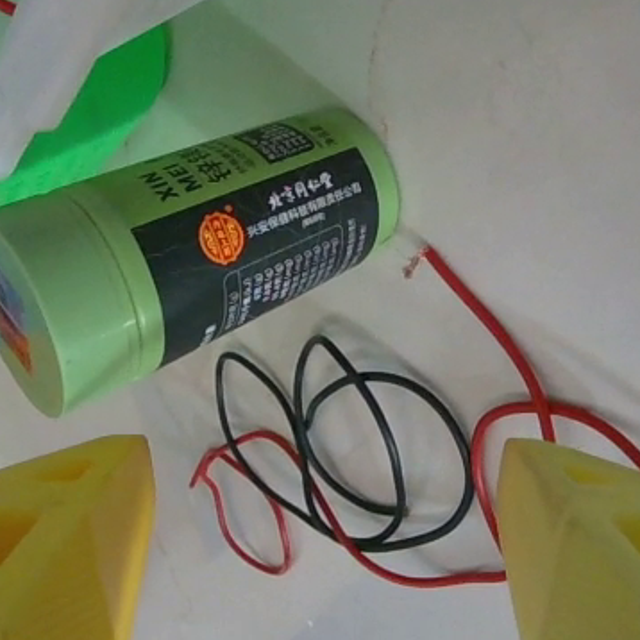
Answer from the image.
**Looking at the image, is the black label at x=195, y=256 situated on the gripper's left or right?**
left

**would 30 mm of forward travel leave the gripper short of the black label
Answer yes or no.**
yes

